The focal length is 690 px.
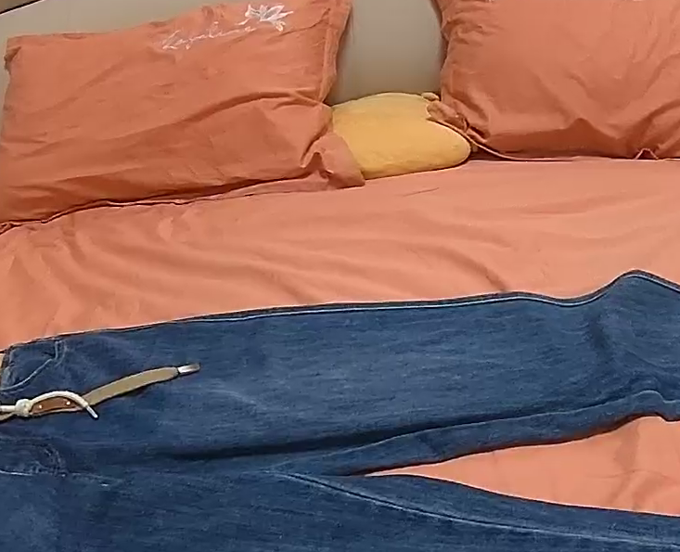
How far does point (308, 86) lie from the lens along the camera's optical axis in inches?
43.84

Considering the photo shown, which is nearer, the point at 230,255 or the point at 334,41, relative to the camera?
the point at 230,255

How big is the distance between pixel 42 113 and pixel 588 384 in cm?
108.9

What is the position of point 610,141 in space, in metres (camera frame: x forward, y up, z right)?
(1.039, 0.229, 0.422)

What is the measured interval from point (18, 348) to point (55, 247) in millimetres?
343

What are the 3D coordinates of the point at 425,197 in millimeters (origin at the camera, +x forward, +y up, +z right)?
(966, 112, 117)

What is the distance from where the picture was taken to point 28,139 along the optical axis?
119.5cm

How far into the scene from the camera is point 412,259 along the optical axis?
32.01 inches

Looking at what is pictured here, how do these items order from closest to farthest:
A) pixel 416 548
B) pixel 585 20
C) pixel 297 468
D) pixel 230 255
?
pixel 416 548, pixel 297 468, pixel 230 255, pixel 585 20

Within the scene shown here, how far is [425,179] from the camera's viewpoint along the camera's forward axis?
1032 millimetres

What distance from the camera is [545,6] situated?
106.7 centimetres

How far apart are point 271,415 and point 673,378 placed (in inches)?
14.07

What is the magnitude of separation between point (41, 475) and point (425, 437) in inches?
13.39

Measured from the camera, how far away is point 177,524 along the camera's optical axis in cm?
49.0

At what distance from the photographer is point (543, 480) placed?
480 mm

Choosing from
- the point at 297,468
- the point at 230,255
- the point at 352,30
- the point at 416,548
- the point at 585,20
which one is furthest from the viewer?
the point at 352,30

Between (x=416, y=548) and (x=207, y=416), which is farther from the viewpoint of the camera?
(x=207, y=416)

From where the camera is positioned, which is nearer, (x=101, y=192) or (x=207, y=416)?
(x=207, y=416)

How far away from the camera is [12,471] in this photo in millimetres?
566

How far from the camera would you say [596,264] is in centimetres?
74.7

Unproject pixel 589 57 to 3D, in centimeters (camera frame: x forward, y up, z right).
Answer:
(103.3, 36.9, 38.2)

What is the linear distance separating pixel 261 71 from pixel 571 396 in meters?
0.771

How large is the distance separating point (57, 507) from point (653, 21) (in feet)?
3.590
